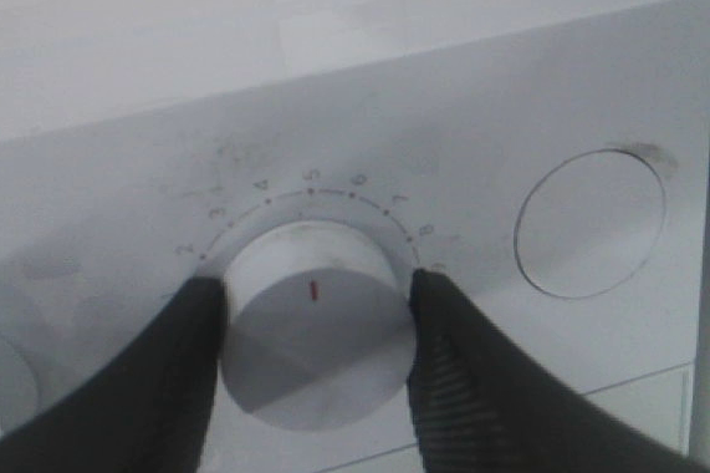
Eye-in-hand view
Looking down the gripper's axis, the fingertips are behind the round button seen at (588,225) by 20 mm.
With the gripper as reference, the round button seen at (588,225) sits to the right.
